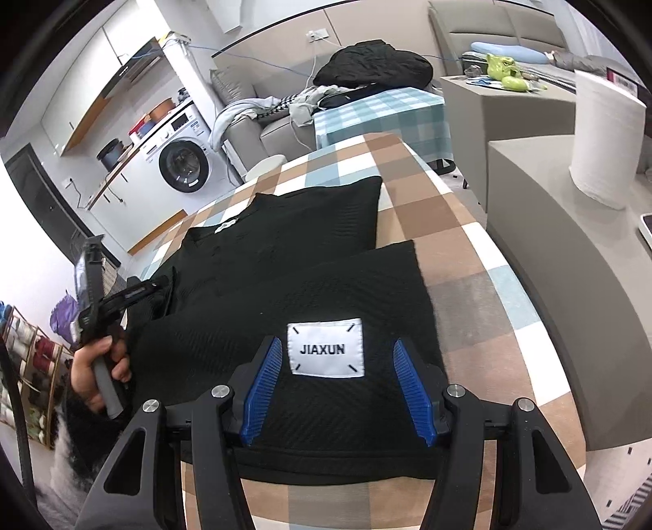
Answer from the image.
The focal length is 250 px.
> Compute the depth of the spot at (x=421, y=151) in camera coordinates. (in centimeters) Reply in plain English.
From the lens, the spot at (x=421, y=151) is about 98.6cm away.
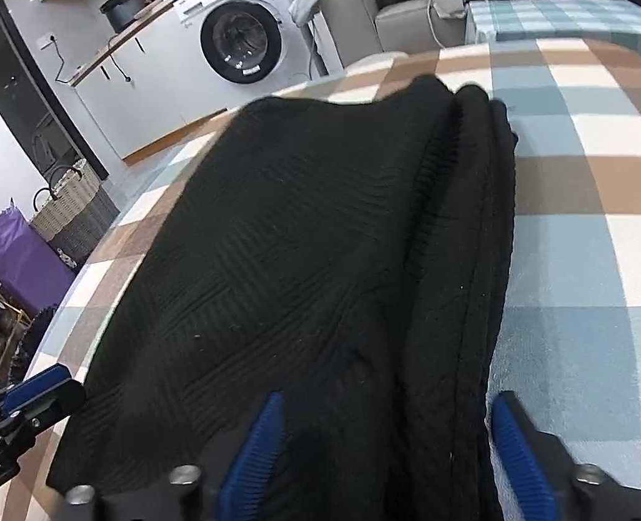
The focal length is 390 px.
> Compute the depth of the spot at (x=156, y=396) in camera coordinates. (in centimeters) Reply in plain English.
From the lens, the spot at (x=156, y=396) is about 16.3cm away.
